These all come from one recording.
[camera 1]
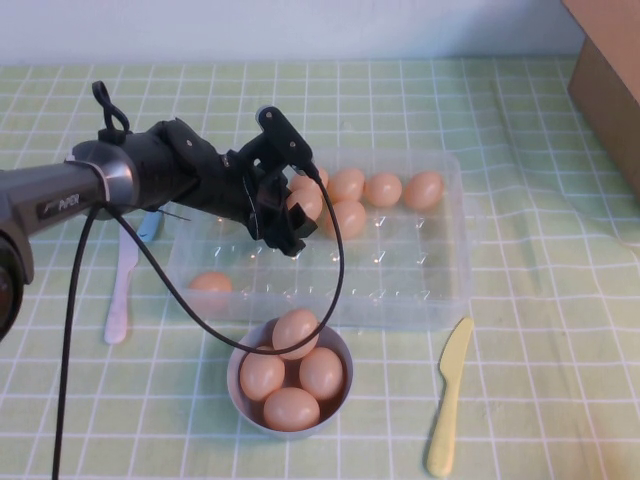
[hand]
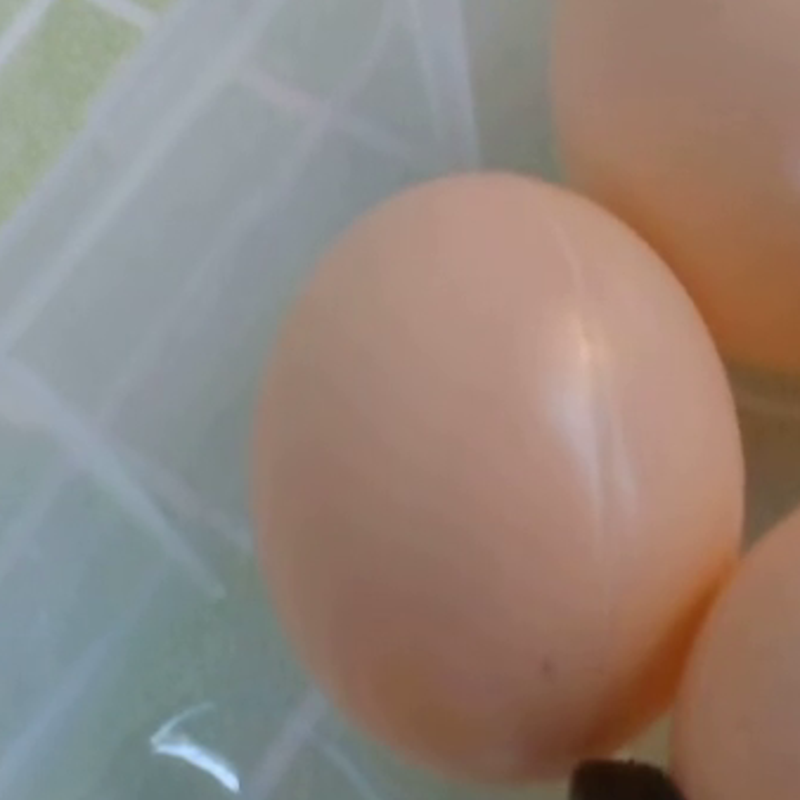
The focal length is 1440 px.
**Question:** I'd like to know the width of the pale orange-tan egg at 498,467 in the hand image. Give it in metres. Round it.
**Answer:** 0.04 m.

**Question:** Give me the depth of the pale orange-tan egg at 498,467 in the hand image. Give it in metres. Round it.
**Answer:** 0.11 m.

